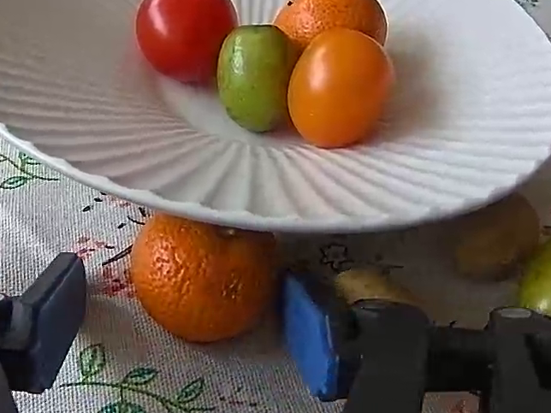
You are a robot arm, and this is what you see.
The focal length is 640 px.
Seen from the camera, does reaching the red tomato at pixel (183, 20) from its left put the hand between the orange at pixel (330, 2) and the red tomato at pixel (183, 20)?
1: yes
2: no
2: no
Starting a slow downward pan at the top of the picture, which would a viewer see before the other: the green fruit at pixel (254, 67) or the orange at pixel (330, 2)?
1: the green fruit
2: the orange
2: the orange
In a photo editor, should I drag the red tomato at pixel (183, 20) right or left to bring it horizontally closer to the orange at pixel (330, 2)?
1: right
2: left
1: right
